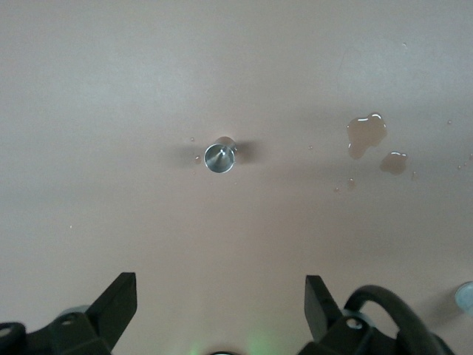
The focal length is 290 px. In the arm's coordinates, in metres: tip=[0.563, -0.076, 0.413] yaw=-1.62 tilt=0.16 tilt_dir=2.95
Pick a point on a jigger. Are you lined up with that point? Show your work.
Jigger: at (219, 157)
Going straight down, the gripper lands at: (238, 160)
Gap right in the picture ≈ -0.027 m
Gap up in the picture ≈ 0.025 m
Picture right, in the arm's axes = (cos(yaw), sin(yaw)) = (cos(-1.62), sin(-1.62)) = (-0.049, -0.999)
Picture up, in the arm's axes = (-sin(yaw), cos(yaw)) = (0.999, -0.049)
Move = gap right × picture right + gap up × picture up = -0.027 × (-0.049, -0.999) + 0.025 × (0.999, -0.049) = (0.026, 0.026) m
Goal = tip + move = (0.563, -0.076) + (0.026, 0.026) = (0.589, -0.050) m
Distance to move = √(0.026² + 0.026²) = 0.037 m
Lined up (within 0.02 m)? 0.037 ≥ 0.02, so no
